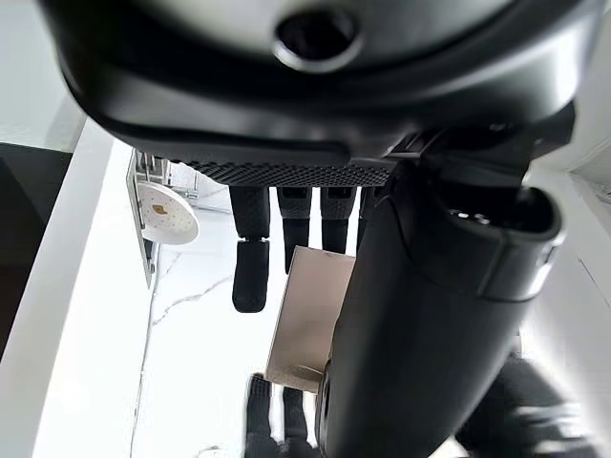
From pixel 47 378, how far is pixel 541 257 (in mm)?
364

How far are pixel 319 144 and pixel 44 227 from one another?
1.330 feet

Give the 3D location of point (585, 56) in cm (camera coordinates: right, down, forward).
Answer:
(4.3, -3.0, 4.6)

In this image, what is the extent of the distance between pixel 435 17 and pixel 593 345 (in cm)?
153.8

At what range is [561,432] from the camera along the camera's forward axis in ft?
0.442

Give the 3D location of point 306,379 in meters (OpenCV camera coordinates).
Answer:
(-0.007, 0.071, 0.149)

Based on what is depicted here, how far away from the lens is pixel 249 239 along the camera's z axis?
16.2 centimetres

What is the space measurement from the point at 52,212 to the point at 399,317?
0.399 metres

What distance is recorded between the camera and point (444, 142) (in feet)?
0.205

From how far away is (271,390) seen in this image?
0.594 feet

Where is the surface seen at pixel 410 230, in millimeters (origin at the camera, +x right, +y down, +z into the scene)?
(21, -2, 68)

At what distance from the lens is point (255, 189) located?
0.127 m

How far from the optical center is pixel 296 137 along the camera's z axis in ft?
0.199

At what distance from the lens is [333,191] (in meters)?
0.145

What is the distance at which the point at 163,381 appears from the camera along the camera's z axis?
0.723m

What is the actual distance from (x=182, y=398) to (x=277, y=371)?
730 mm

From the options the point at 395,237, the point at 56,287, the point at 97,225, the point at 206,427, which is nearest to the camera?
the point at 395,237

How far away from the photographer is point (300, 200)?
0.487 ft

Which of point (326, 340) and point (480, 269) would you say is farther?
point (326, 340)

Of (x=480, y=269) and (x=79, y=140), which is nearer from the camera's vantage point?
(x=480, y=269)

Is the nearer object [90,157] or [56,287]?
[56,287]

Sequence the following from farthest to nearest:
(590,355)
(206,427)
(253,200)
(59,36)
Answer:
1. (590,355)
2. (206,427)
3. (253,200)
4. (59,36)

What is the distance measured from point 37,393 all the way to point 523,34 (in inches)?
14.77
